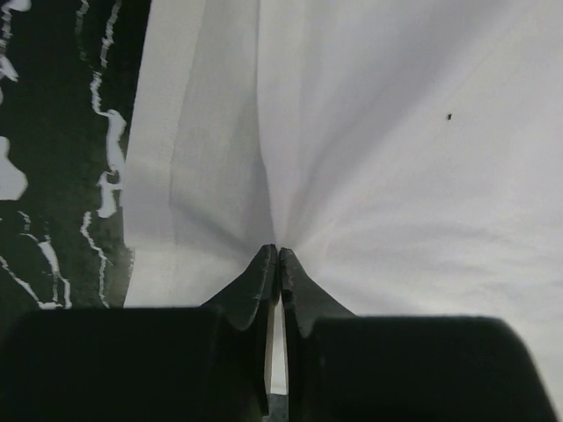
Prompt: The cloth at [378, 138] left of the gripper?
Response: no

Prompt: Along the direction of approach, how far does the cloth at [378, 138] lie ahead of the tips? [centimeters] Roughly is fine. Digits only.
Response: 6

